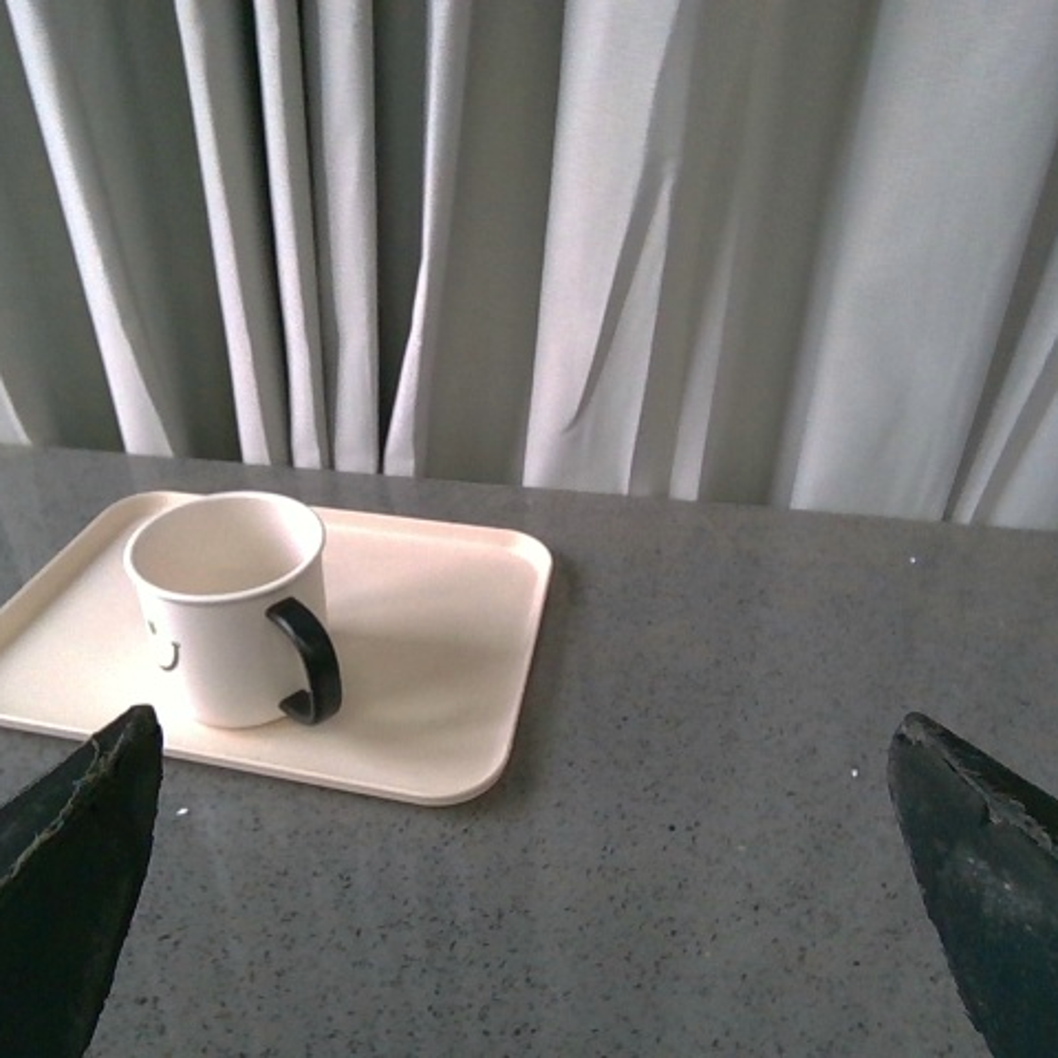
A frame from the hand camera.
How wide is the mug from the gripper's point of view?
8 centimeters
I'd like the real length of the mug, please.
12 centimeters
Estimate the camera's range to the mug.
46 centimeters
